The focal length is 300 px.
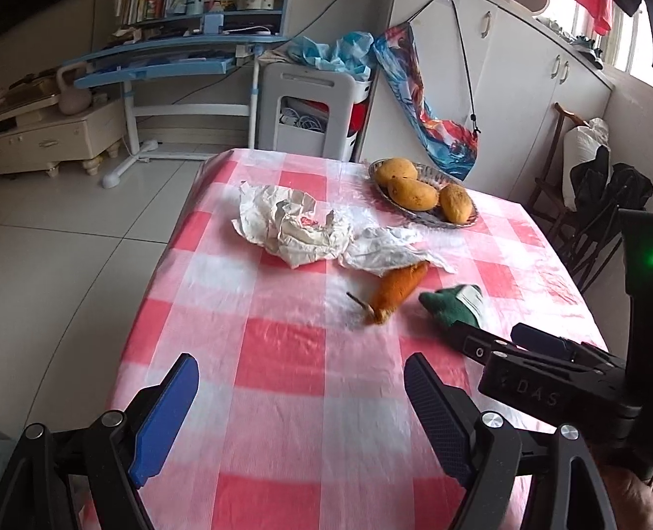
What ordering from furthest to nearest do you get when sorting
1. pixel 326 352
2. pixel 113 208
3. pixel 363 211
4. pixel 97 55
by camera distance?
pixel 113 208 > pixel 97 55 > pixel 363 211 > pixel 326 352

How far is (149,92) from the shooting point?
1.10 metres

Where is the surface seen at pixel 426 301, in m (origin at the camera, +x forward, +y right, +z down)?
(0.232, 0.081, 0.028)

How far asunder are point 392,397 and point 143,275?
0.79 metres

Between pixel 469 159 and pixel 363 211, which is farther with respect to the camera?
pixel 469 159

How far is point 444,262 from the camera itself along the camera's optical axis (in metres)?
0.30

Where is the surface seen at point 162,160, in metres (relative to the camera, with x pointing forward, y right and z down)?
(1.209, -0.753, -0.500)

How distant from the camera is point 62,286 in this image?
634 millimetres

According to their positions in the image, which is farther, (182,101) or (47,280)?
(182,101)

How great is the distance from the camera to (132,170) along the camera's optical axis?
1117 millimetres

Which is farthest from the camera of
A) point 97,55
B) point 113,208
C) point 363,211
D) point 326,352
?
point 113,208

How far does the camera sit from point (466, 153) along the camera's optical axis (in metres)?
1.10

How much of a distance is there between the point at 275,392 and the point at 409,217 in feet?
0.79

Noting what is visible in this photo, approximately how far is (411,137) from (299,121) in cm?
44.9

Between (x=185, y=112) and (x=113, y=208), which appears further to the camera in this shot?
(x=185, y=112)

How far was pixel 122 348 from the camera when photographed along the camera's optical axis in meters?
0.57

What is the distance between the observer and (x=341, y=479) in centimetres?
13.9

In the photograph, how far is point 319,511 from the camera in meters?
0.12

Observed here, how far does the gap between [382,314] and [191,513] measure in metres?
0.18

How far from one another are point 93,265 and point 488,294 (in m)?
0.97

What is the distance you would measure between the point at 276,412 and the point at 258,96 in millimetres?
1178

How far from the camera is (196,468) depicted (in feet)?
0.41

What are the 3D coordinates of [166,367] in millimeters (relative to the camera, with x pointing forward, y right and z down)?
(164, -100, 64)
